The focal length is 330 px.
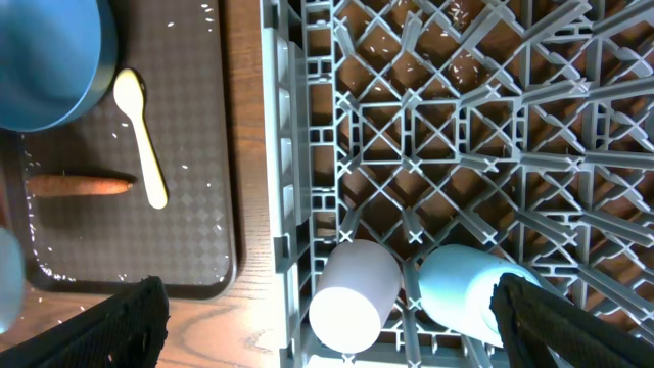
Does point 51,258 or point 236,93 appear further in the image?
point 51,258

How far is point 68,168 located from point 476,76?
47.0cm

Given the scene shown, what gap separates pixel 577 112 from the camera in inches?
11.38

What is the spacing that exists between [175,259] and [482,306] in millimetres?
330

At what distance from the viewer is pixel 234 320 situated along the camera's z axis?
391mm

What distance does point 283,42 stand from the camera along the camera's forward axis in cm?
26.5

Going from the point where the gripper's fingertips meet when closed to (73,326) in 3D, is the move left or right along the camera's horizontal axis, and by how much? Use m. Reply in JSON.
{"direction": "left", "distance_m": 0.051}

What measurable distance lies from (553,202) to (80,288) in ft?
1.81

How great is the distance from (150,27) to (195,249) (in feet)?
0.83

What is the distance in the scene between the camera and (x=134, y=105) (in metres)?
0.37

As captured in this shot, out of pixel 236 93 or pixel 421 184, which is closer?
pixel 421 184

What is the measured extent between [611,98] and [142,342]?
359 mm

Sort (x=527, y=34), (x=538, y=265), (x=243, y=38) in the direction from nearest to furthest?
(x=527, y=34)
(x=538, y=265)
(x=243, y=38)

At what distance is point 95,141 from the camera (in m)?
0.39

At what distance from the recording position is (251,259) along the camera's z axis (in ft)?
1.24

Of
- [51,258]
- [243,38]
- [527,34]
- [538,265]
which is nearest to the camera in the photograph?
[527,34]

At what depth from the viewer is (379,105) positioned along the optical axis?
0.32 m

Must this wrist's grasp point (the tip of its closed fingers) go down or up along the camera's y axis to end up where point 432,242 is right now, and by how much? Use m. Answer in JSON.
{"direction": "down", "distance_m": 0.024}

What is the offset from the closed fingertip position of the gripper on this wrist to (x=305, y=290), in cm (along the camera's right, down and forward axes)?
(-1.9, 7.7, 24.8)

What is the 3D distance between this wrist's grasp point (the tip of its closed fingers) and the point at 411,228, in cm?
21.0

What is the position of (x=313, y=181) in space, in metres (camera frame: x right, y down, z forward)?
(-0.011, -0.001, 0.345)

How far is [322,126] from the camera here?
332 millimetres

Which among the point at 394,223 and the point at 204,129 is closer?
the point at 394,223

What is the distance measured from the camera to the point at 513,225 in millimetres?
311

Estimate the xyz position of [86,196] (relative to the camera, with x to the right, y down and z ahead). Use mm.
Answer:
(-290, 18, 401)

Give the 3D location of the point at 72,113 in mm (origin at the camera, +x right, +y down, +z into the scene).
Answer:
(-266, -72, 347)
